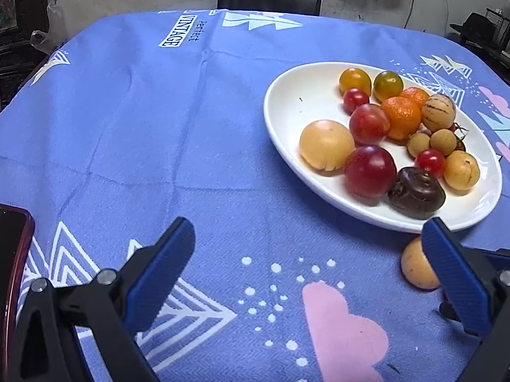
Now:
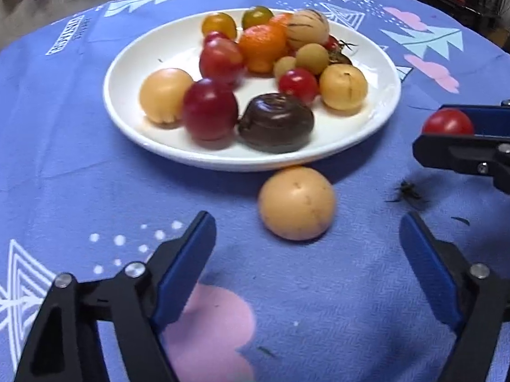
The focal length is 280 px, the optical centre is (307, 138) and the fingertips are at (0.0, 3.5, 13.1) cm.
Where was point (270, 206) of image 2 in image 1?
[414, 263]
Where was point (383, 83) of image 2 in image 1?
[489, 173]
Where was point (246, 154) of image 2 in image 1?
[394, 216]
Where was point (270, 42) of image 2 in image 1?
[411, 117]
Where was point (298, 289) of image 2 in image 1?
[417, 324]
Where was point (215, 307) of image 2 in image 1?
[360, 332]
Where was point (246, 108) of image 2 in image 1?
[397, 176]
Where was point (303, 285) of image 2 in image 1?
[421, 321]
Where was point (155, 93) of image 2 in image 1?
[319, 142]
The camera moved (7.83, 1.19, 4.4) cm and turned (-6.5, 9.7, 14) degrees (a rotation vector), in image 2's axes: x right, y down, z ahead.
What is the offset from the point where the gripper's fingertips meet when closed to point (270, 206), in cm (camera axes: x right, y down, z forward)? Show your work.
Same point in image 1: (414, 263)
Lens distortion: too large to triangulate
Estimated depth ≈ 13.6 cm
Right of the camera = (x - centre x) * depth / focal length = (270 - 307) * 13.6 / 280 = -1.8 cm
Down from the camera = (y - centre y) * depth / focal length = (206 - 138) * 13.6 / 280 = 3.3 cm
Offset = (right, down, depth) - fingertips = (-1.8, 3.3, 13.6) - (0.0, 3.5, 13.1) = (-1.8, -0.2, 0.5) cm
Between the fingers? maybe
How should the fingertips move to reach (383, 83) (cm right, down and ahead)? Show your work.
Same point in image 1: (489, 173)
Lens distortion: too large to triangulate
Estimated depth ≈ 23.3 cm
Right of the camera ≈ 6.6 cm
Down from the camera ≈ -4.8 cm
Offset = (right, down, depth) - fingertips = (6.6, -4.8, 23.3) - (0.0, 3.5, 13.1) = (6.6, -8.3, 10.2) cm
Between the fingers? no
